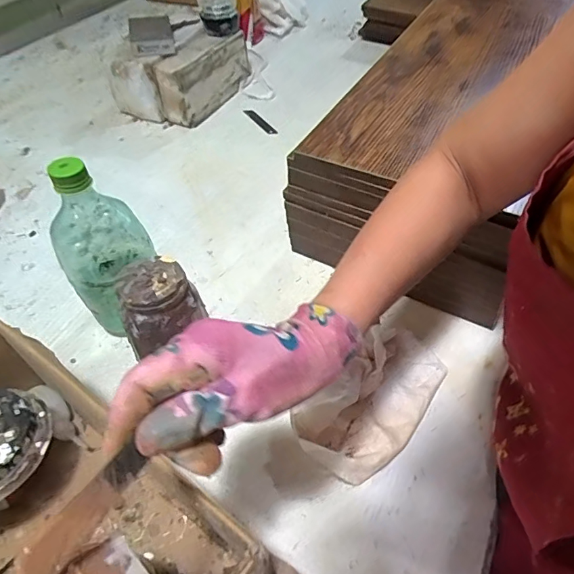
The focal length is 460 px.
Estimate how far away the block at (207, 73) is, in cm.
84.7
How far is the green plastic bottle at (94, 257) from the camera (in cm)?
47.3
